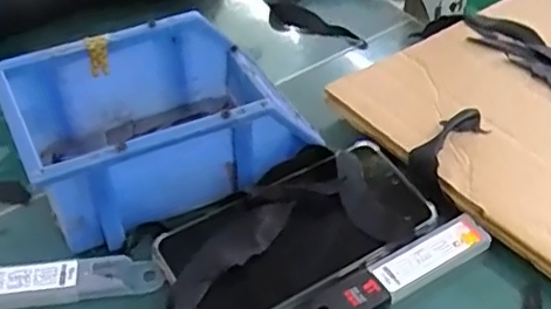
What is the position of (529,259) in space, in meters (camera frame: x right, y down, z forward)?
(0.155, 0.064, 0.400)

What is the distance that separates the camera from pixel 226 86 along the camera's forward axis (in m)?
0.518

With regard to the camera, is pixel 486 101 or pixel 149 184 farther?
pixel 486 101

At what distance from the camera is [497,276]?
40.2cm

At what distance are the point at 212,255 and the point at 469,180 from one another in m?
0.178

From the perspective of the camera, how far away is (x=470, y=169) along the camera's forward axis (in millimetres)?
446

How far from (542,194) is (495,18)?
0.675 ft

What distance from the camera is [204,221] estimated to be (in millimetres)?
411

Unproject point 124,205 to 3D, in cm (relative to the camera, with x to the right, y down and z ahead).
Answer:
(-9.0, 3.1, 40.4)

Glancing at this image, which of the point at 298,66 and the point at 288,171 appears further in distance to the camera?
the point at 298,66

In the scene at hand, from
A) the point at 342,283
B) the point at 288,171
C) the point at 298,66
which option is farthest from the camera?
the point at 298,66

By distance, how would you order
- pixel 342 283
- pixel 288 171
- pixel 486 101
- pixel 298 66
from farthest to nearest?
pixel 298 66, pixel 486 101, pixel 288 171, pixel 342 283

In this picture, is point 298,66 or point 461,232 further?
point 298,66

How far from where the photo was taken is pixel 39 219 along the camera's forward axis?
445mm

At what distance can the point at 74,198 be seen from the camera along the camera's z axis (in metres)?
0.381

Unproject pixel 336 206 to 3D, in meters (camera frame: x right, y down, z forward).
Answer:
(0.040, 0.034, 0.436)

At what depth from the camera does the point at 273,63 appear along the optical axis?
57.5 centimetres

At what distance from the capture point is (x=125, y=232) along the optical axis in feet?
1.373

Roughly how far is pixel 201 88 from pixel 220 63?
23mm

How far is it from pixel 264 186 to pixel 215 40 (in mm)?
132

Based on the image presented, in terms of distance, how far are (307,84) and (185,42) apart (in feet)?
0.397

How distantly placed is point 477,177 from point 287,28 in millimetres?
243

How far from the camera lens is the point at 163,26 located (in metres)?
0.467
